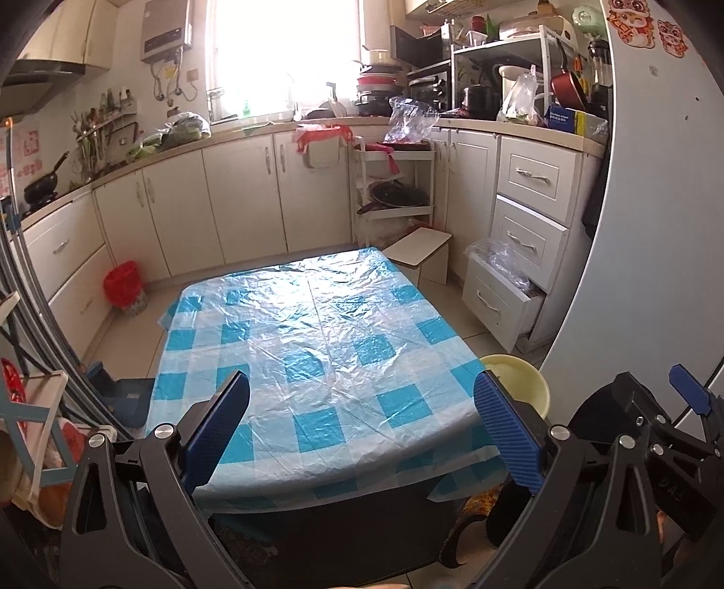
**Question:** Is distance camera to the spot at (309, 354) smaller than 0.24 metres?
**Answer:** No.

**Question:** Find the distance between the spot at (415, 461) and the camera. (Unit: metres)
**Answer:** 0.314 metres.

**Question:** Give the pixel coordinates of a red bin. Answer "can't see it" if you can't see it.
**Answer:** (122, 288)

